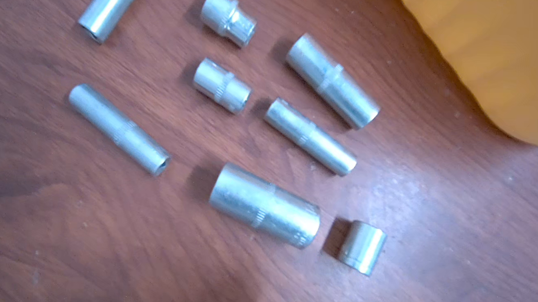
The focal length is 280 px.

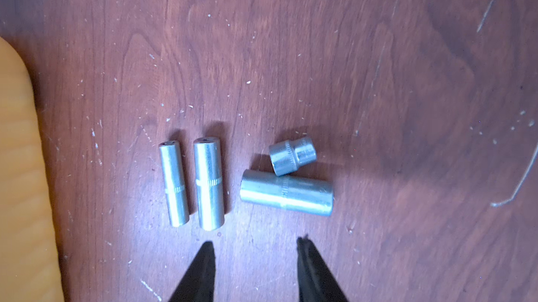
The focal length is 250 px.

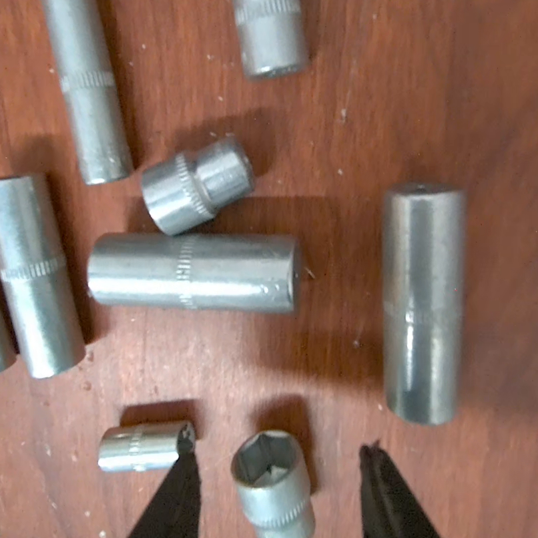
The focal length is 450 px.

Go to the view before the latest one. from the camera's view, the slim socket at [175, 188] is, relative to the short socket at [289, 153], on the left.
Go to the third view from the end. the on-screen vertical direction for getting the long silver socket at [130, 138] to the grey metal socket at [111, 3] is up
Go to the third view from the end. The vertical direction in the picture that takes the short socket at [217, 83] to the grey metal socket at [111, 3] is up.
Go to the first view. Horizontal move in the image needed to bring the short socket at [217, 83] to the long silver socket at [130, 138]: left.
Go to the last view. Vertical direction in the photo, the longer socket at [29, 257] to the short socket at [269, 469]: down.
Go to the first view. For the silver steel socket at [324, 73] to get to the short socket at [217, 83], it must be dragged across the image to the left.
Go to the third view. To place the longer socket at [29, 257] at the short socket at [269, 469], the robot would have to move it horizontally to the right in the image.
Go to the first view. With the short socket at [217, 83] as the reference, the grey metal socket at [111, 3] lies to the left in the picture.
